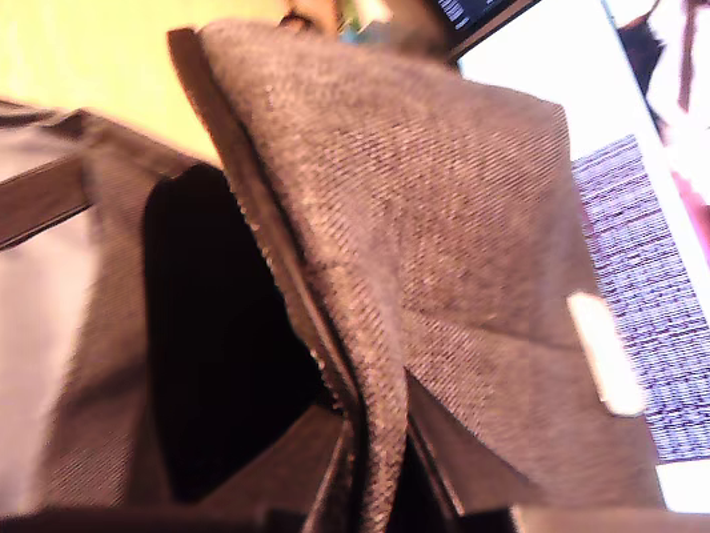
**is point (149, 51) behind point (33, 140) depth-wise**
yes

**Need the farther of point (300, 487) and point (183, 13) from the camera. Reply in plain English.**
point (183, 13)

**Depth of point (589, 31) from the viewer? Reply in plain English.**
Point (589, 31) sits about 51.9 cm away.

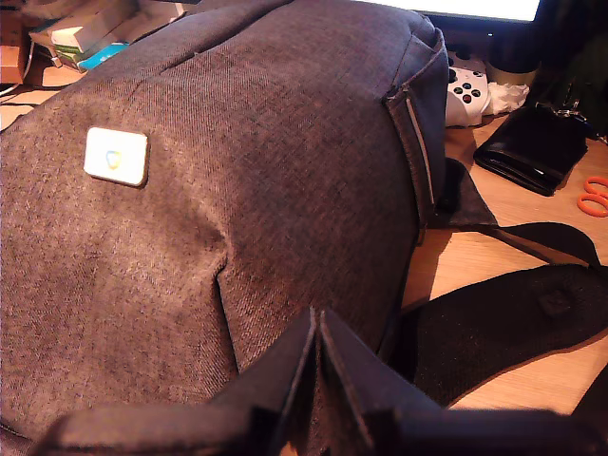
**is the black pouch @ (532, 146) behind point (60, 174) depth-wise**
yes

**Need the farther of point (159, 22) and the white game controller @ (467, 92) from the camera. Reply in plain English.**
point (159, 22)

**Depth of point (363, 360) from the viewer? Reply in plain English.**
Point (363, 360) sits about 9.5 cm away.

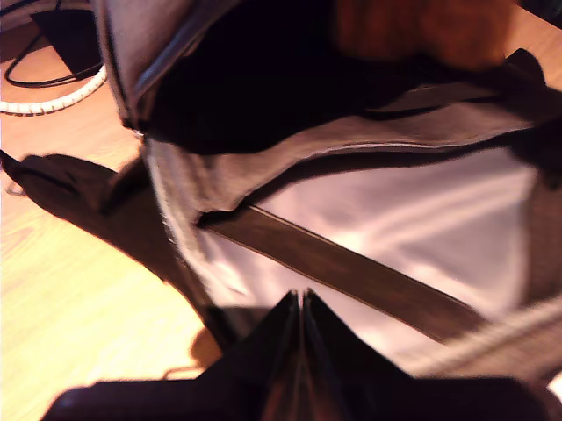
**is point (104, 244) behind point (68, 139) depth-wise**
no

**Need the farther of point (40, 175) and point (18, 392) from the camera. Reply in plain English.**
point (40, 175)

**Depth of point (94, 155) from the viewer? Reply in plain English.**
Point (94, 155) sits about 43.6 cm away.

